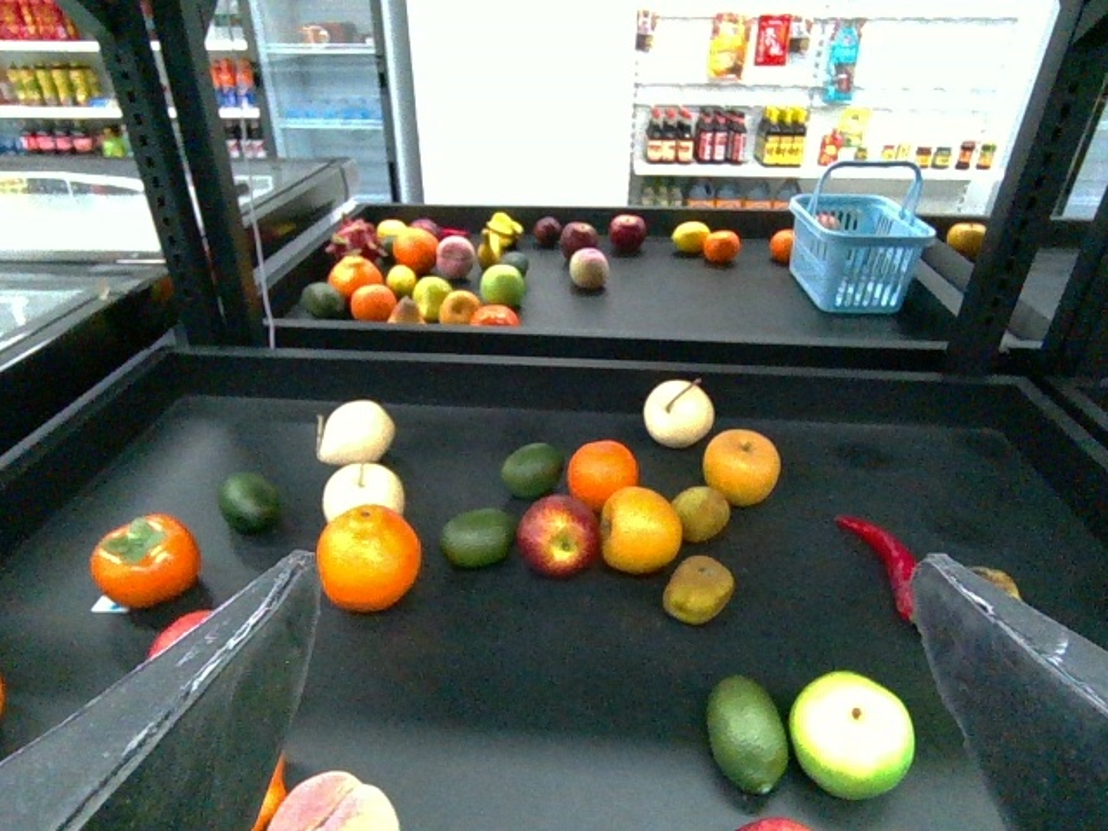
Suppose the camera were aimed squarely at the green lime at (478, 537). Which way, left or right, should it pan to center the red chili at (897, 561)?
right

Using clock directions with 12 straight ahead, is the red chili at (897, 561) nearer 9 o'clock or 3 o'clock for someone behind the camera facing the same way?
3 o'clock

